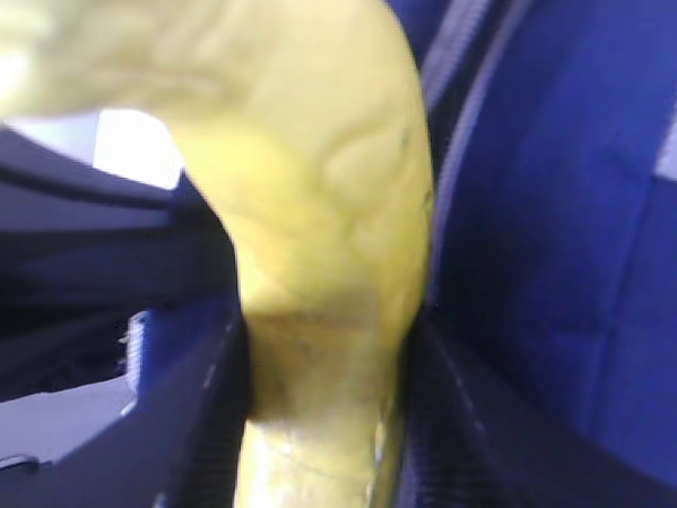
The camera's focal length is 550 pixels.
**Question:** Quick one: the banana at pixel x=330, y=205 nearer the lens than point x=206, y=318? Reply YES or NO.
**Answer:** YES

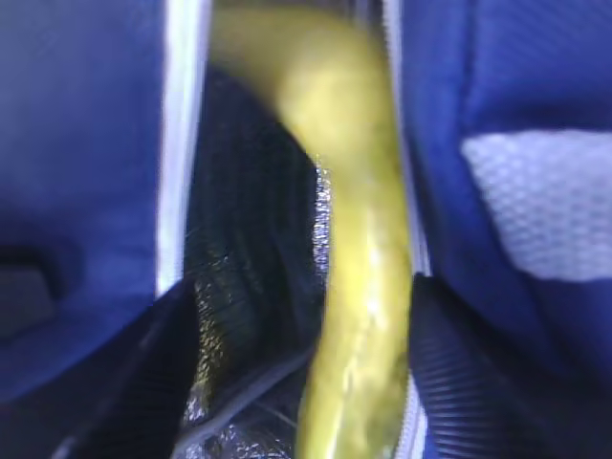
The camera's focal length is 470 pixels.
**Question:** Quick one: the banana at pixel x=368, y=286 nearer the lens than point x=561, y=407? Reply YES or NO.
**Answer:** NO

